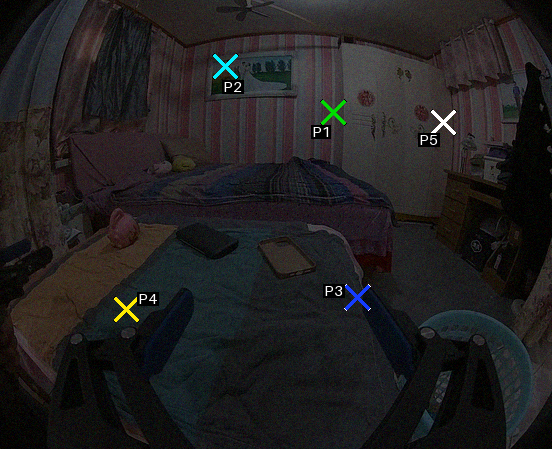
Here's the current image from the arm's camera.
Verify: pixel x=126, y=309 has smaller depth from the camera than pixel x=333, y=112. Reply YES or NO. YES.
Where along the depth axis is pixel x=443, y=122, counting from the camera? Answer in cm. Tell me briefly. Pixel x=443, y=122 is at a depth of 181.8 cm.
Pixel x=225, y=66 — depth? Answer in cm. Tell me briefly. Seen from the camera, pixel x=225, y=66 lies at a depth of 239.6 cm.
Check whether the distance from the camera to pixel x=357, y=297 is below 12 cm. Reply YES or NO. NO.
